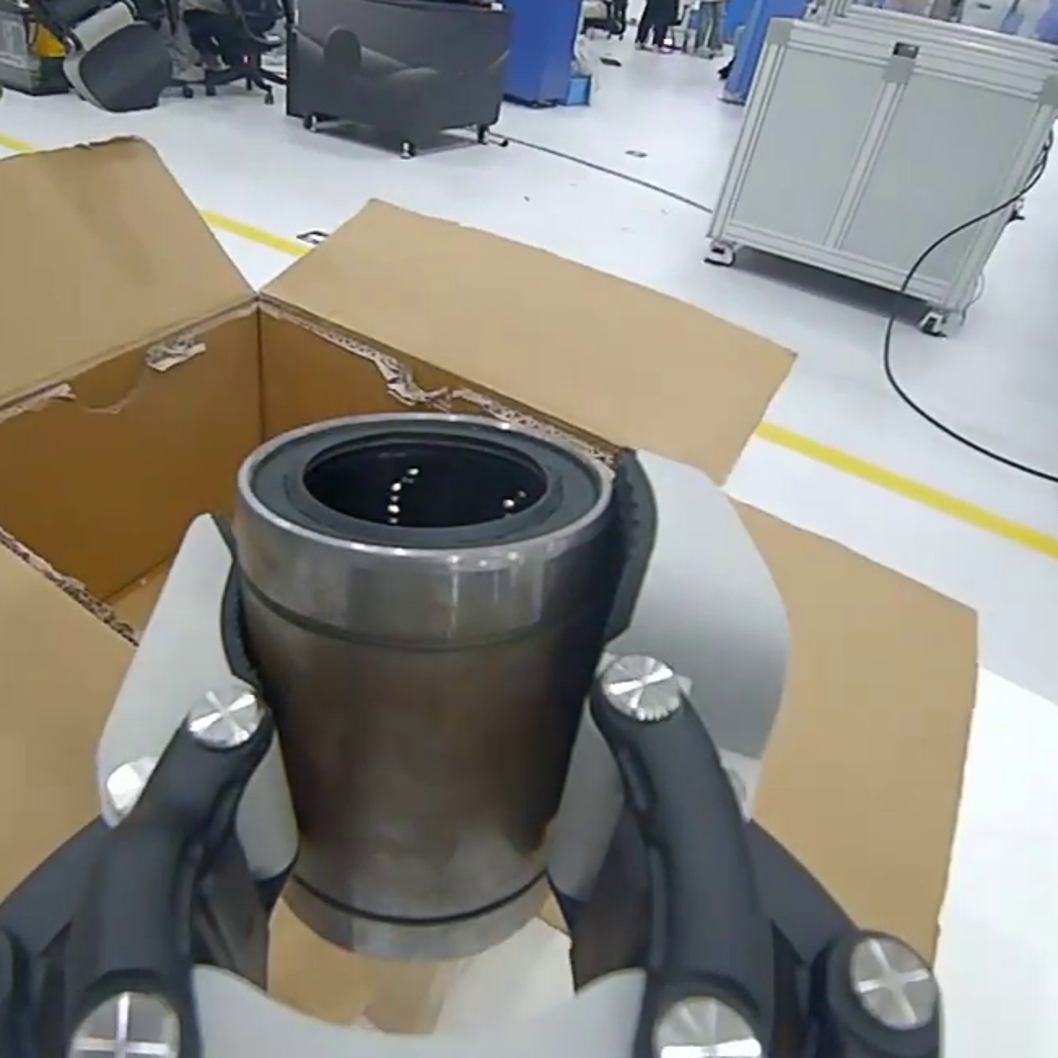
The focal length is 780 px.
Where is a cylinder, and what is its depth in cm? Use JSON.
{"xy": [424, 567], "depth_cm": 8.3}
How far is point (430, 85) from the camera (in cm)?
378.5
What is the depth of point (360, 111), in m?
3.906
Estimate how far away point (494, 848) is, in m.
0.102
